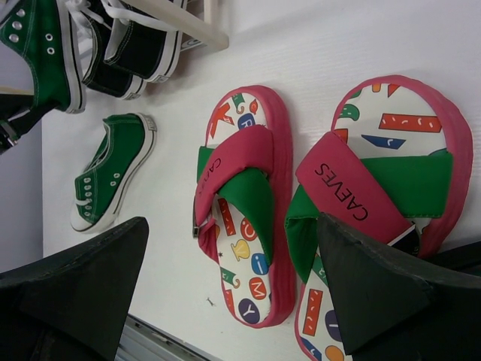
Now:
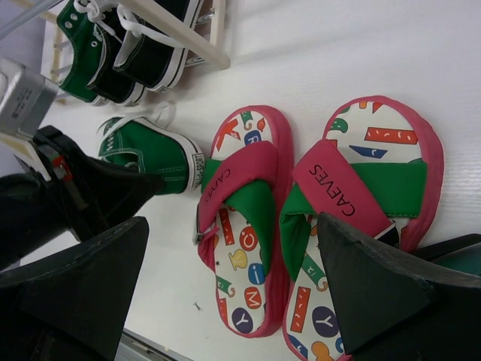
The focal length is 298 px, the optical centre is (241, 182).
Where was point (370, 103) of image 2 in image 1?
[385, 85]
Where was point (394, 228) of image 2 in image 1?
[414, 230]
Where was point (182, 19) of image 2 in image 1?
[171, 1]
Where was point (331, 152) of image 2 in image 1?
[339, 147]
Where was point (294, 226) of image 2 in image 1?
[301, 229]
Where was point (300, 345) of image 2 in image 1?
[313, 349]
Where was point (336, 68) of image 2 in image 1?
[345, 44]
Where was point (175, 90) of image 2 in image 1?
[173, 78]
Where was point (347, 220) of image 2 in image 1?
[357, 224]
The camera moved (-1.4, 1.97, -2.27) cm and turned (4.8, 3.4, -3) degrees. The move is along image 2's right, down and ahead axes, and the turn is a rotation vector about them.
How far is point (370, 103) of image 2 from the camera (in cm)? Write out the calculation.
In image 1: (385, 85)
Lens distortion: small
Corrected for the turn = (385, 85) rotated by (-4.8, -3.4, 3) degrees = (365, 121)
Parallax in y = 121 − 103 = 18 px
Pixels from centre = 121 − 182 = -61 px
Depth = (focal length × move down − pixels from centre × move ahead) / parallax = (298 × 1.97 − (-61) × (-2.27)) / 18 = (587.06 − 138.47) / 18 = 448.59 / 18 = 24.9 cm
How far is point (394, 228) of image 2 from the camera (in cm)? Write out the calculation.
In image 1: (414, 230)
Lens distortion: small
Corrected for the turn = (414, 230) rotated by (-4.8, -3.4, 3) degrees = (391, 263)
Parallax in y = 263 − 228 = 35 px
Pixels from centre = 263 − 182 = 81 px
Depth = (focal length × move down − pixels from centre × move ahead) / parallax = (298 × 1.97 − 81 × (-2.27)) / 35 = (587.06 − (-183.87)) / 35 = 770.93 / 35 = 22.0 cm
